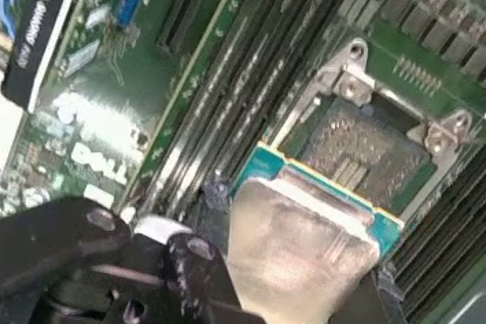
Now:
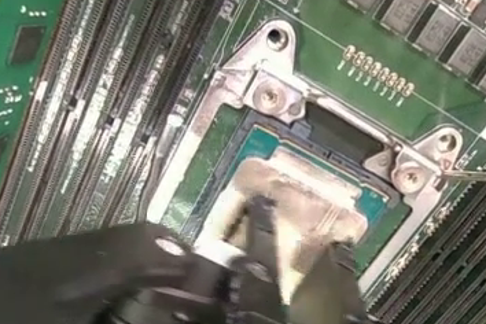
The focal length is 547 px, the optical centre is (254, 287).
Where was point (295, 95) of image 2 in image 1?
[366, 88]
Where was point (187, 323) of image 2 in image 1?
moved
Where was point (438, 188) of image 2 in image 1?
[456, 152]
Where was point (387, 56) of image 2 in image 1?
[425, 64]
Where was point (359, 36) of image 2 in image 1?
[407, 51]
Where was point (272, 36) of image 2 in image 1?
[353, 50]
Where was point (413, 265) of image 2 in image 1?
[437, 207]
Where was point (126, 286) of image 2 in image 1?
on the gripper
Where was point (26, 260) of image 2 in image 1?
on the gripper
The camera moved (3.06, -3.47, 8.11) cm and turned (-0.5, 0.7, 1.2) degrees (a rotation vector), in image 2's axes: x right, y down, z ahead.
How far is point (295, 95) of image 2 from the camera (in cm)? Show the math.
Same point in image 1: (366, 88)
Lens distortion: small
Without the rotation = (366, 88) rotated by (0.5, -0.7, -1.2) degrees = (355, 81)
Shift in x = 355 − 295 = 60 px
Pixels from centre = 355 − 254 = 101 px
Depth = (focal length × move right − pixels from centre × move ahead) / shift = (547 × 3.06 − 101 × 8.11) / 60 = (1673.82 − 819.11) / 60 = 854.71 / 60 = 14.2 cm
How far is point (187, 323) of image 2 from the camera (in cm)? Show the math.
Same point in image 1: it moved, so can't triangulate
Depth by eye ≈ 10.6 cm
